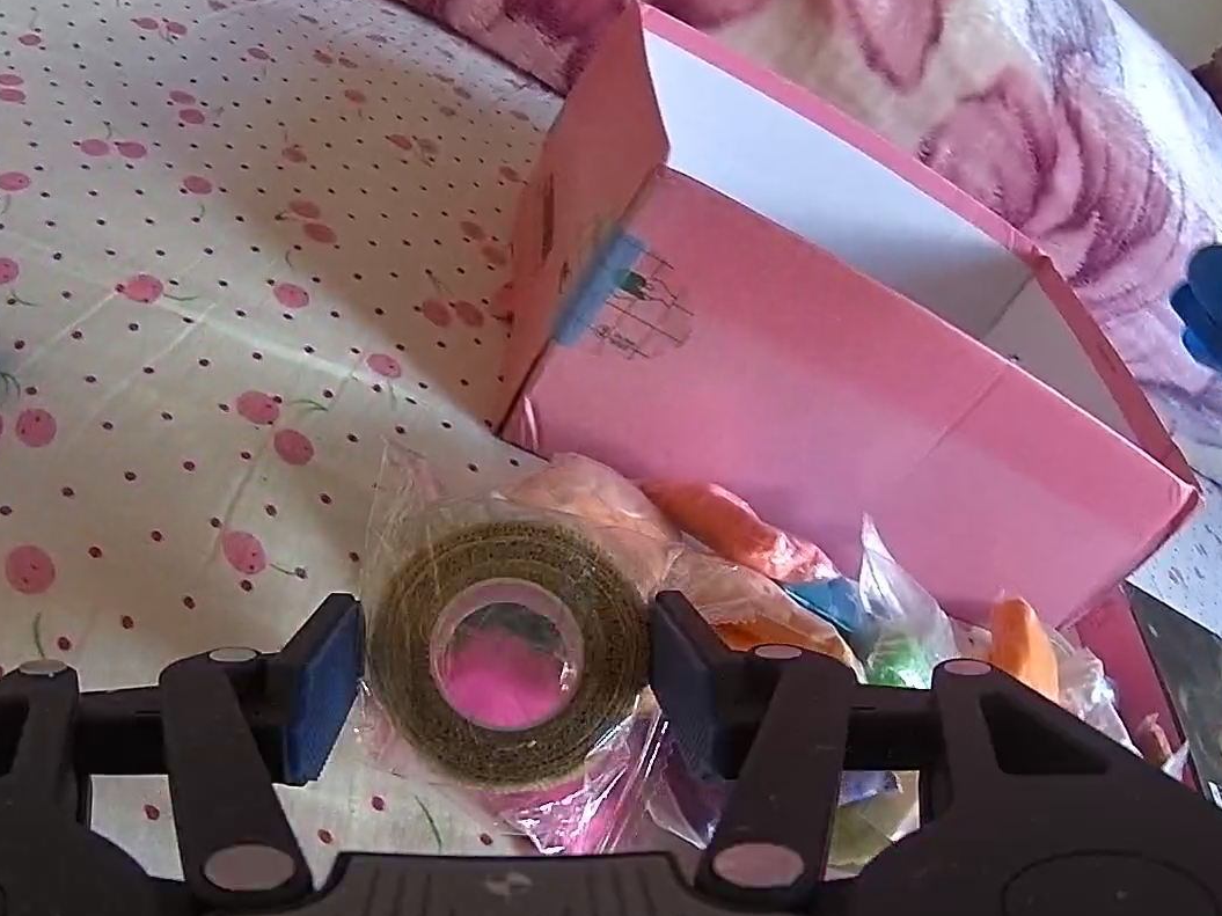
Q: Tap the dark book on its side farthest from the tape roll. Does it scoot right or left as the camera sees it?
A: left
Q: Is the list [the dark book, the tape roll] already sorted by image x from smallest to largest, with x growing rightward?
A: no
Q: If a function returns true when its first argument is nearer the camera, does `check(the tape roll, the dark book)` return true?
A: yes
Q: A rope from the camera is just long enough to reach the dark book. Would it reach the tape roll too?
A: yes
